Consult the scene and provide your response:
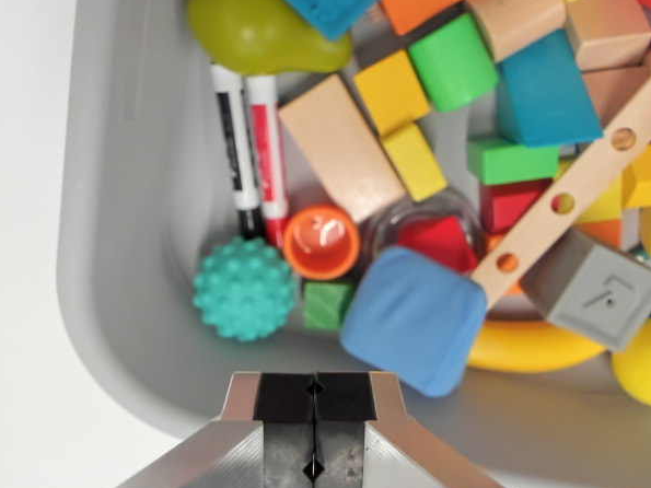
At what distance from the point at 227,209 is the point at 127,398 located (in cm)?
14.3

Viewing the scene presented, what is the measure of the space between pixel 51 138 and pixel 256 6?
0.586 ft

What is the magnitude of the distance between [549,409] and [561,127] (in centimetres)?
19.7

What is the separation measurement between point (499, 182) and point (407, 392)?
0.15 meters

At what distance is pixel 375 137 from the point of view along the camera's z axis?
377 millimetres

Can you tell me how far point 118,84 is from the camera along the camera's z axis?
271 mm

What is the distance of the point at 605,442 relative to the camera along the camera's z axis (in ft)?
1.21

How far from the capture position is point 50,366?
0.44 meters

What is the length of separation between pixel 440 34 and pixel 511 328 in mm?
208

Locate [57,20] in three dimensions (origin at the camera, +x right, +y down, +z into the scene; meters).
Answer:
(-0.170, -0.142, 0.357)

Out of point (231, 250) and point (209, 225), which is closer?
point (231, 250)

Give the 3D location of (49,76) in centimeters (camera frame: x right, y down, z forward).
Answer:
(-18.0, -11.0, 36.8)

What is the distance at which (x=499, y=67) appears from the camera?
1.152ft

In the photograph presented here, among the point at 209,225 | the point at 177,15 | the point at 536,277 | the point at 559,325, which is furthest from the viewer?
the point at 209,225

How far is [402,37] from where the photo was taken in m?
0.36

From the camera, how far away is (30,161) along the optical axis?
0.39m

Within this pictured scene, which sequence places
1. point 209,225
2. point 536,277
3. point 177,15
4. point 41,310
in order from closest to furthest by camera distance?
point 177,15, point 536,277, point 209,225, point 41,310

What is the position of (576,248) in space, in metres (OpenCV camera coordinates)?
(0.154, 0.003, 0.340)

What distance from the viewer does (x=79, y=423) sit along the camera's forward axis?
1.496ft

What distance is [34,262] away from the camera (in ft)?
1.35

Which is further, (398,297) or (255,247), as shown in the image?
(255,247)

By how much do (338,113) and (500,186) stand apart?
11.5 centimetres

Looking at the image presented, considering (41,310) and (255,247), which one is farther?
(41,310)
